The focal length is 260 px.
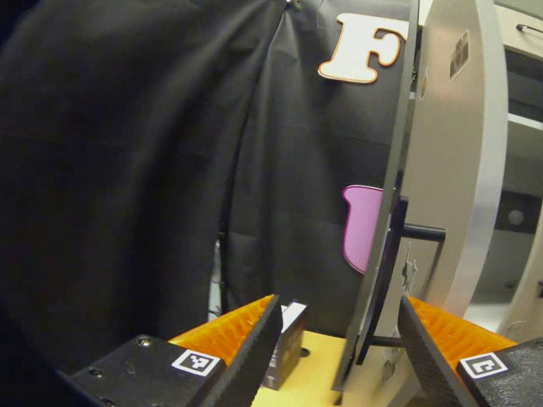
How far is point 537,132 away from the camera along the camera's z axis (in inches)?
9.80

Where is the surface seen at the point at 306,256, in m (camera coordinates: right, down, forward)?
(0.095, 0.173, 0.731)

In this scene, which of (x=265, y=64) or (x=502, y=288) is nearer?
(x=502, y=288)

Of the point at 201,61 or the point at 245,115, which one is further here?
the point at 245,115

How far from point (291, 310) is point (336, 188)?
0.38 m

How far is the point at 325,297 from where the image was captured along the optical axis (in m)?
0.73

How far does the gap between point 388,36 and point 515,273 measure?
84.8 cm

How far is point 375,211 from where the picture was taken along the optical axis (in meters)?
0.64

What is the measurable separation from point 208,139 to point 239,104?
5.67 inches

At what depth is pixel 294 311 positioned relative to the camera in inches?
22.88

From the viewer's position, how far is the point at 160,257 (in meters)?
0.58

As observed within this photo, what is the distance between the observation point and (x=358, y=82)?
1.976 feet

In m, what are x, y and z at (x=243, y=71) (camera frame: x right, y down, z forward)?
(-0.100, -0.398, 0.622)

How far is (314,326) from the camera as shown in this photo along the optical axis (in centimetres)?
75.6

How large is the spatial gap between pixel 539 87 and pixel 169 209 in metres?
0.91

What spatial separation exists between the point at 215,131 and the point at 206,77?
156 mm

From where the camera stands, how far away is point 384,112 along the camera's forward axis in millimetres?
586

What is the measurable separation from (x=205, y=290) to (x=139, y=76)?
631 millimetres

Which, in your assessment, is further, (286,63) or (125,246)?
(286,63)

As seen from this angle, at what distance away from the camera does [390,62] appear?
552 millimetres

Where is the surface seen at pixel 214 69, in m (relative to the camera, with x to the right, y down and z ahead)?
(-0.158, -0.350, 0.538)
